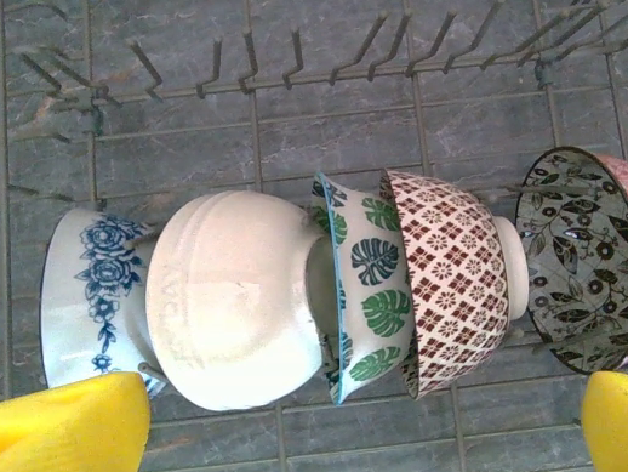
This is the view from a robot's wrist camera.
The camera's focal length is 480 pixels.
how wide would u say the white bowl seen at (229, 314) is About 7.1 cm
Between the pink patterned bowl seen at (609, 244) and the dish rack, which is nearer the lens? The pink patterned bowl
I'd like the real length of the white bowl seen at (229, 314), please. About 10.3 cm
